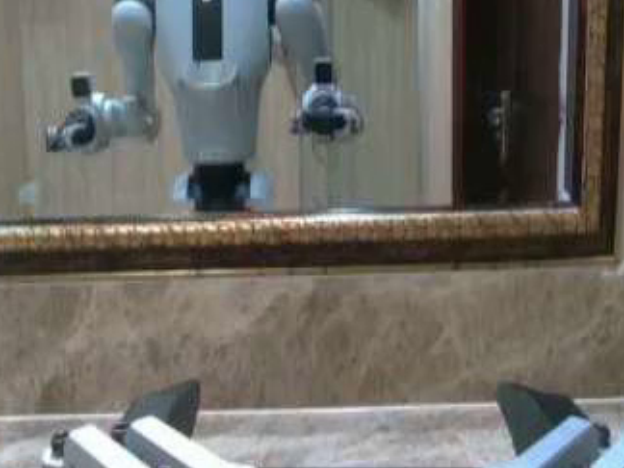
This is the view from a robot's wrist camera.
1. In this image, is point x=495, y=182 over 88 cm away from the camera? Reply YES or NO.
YES
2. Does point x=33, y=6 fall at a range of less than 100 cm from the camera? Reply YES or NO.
NO
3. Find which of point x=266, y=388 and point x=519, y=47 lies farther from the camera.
Point x=519, y=47
